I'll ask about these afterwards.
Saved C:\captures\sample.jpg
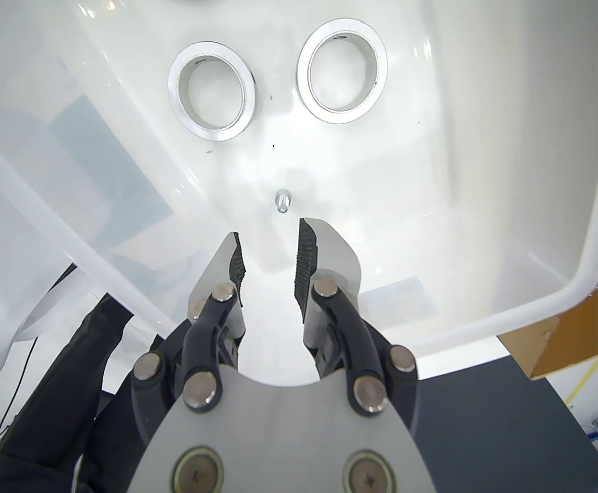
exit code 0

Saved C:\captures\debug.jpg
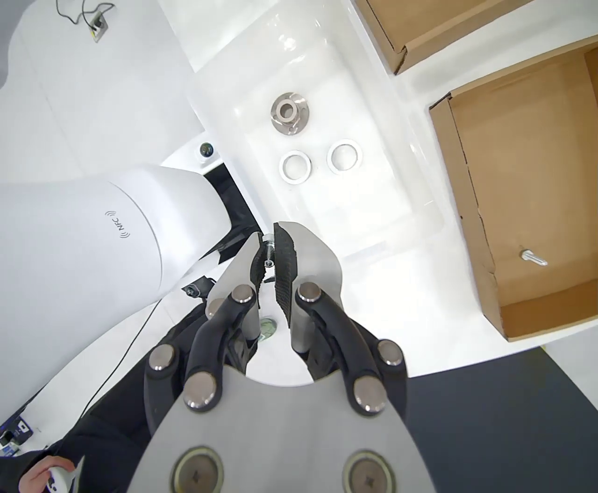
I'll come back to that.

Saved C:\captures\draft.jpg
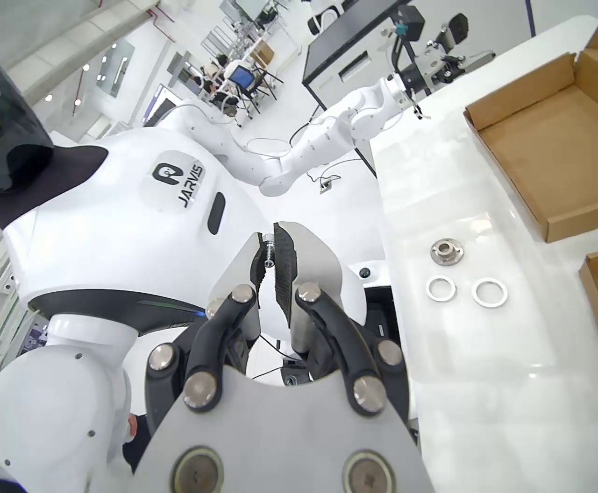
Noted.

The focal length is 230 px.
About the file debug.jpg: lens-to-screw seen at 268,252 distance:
0.13 m
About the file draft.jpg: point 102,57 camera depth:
4.29 m
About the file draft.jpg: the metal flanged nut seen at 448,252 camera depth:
0.40 m
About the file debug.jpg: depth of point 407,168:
0.31 m
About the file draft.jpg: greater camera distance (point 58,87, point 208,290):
point 58,87
